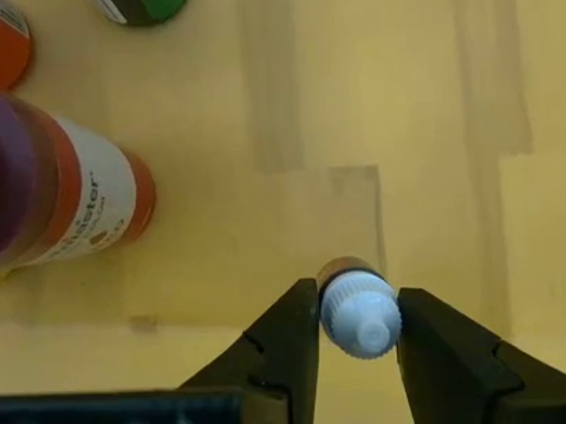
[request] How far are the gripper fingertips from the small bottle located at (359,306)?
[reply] The fingertips are 2.4 centimeters from the small bottle located at (359,306).
